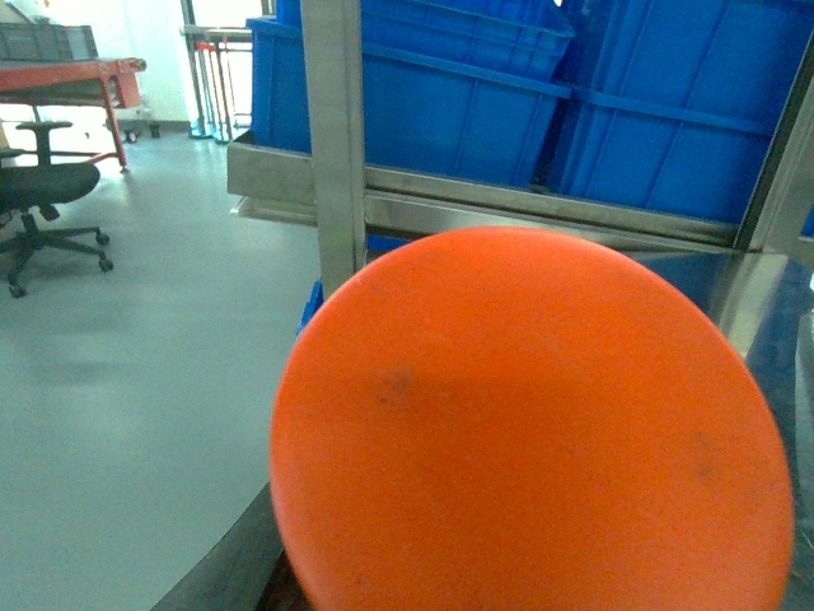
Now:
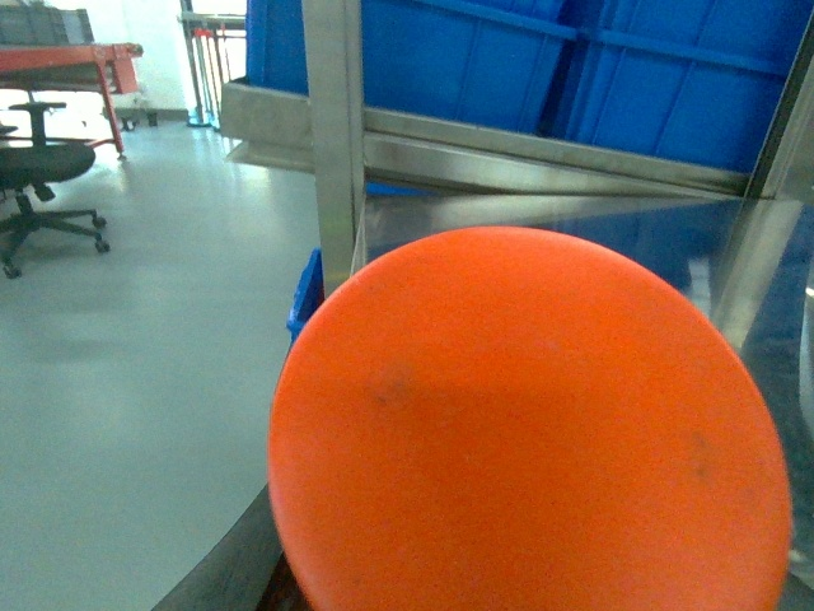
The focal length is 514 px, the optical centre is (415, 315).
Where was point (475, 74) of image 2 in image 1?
[472, 130]
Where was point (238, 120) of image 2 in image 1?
[244, 178]
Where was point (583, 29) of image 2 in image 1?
[576, 87]
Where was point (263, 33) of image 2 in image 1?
[269, 92]
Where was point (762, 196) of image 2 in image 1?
[749, 250]
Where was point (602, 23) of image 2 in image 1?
[594, 86]
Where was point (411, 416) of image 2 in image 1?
moved
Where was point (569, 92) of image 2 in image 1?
[563, 146]
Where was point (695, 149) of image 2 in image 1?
[684, 202]
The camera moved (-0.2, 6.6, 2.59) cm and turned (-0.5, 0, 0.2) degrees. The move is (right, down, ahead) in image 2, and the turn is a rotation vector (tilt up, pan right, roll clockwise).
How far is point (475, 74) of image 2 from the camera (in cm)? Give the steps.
In image 1: (472, 130)
Lens distortion: small
With the camera's turn undone = (472, 130) rotated by (0.5, 0, -0.2) degrees = (472, 125)
Shift in y = 125 - 74 = 51 px
Pixels from centre = 125 - 315 = -190 px
Depth = (focal length × move down - pixels from centre × move ahead) / shift = (514 × 6.6 - (-190) × 2.59) / 51 = (3392.4 - (-492.1)) / 51 = 3884.5 / 51 = 76.2 cm
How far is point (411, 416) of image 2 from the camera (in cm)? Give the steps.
In image 1: it moved, so can't triangulate
Depth by eye ≈ 6.3 cm
